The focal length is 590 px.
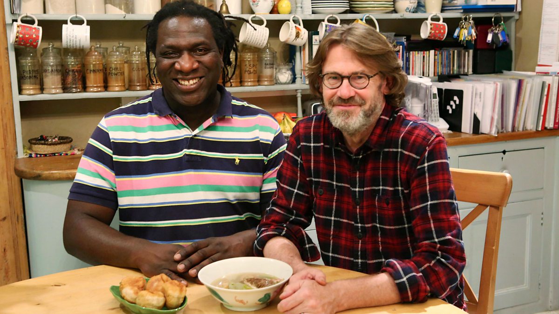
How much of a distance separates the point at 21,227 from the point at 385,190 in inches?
71.7

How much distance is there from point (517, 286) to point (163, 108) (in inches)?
87.2

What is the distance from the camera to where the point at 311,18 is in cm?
299

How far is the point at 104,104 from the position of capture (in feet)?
9.64

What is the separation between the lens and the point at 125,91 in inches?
107

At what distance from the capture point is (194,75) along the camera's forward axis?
5.63 ft

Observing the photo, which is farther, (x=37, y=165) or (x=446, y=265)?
(x=37, y=165)

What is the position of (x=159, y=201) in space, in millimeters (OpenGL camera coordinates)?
(-342, -127, -1666)

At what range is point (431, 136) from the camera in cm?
137

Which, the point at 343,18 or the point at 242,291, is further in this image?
the point at 343,18

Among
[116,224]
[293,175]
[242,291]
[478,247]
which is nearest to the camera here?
[242,291]

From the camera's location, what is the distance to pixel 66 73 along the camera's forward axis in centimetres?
267

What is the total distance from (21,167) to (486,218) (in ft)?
7.13

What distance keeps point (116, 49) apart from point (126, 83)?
0.16m

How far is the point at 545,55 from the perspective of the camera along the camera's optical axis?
325cm

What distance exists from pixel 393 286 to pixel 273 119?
0.74m

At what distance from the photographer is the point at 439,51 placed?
3301 millimetres

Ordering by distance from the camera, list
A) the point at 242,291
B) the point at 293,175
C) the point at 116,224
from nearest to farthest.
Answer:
the point at 242,291 → the point at 293,175 → the point at 116,224

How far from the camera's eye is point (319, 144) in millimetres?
1544

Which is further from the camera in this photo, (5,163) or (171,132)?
(5,163)

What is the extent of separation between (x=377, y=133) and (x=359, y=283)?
396 millimetres

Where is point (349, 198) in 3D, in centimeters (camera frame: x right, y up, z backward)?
(18, -11, -150)

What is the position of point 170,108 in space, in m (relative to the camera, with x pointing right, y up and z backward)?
(-0.32, 0.14, -1.74)
